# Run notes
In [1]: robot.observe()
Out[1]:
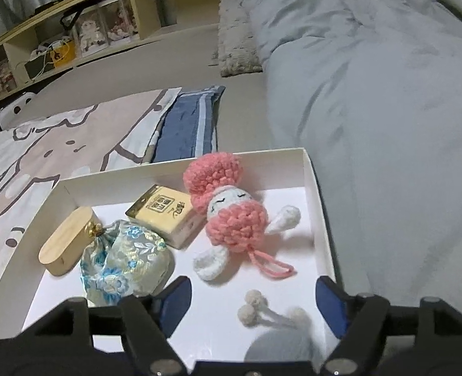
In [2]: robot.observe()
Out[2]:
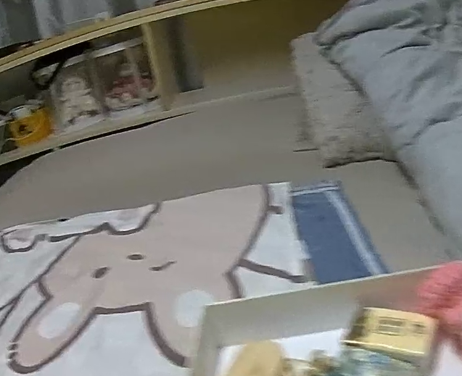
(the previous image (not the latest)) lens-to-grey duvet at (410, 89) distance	0.202 m
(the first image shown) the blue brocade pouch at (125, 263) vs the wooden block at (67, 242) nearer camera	the blue brocade pouch
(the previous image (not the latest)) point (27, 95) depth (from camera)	1.097 m
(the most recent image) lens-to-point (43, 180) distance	1.025 m
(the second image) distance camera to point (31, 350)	0.459 m
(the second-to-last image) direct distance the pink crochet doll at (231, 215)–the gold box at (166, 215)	0.080 m
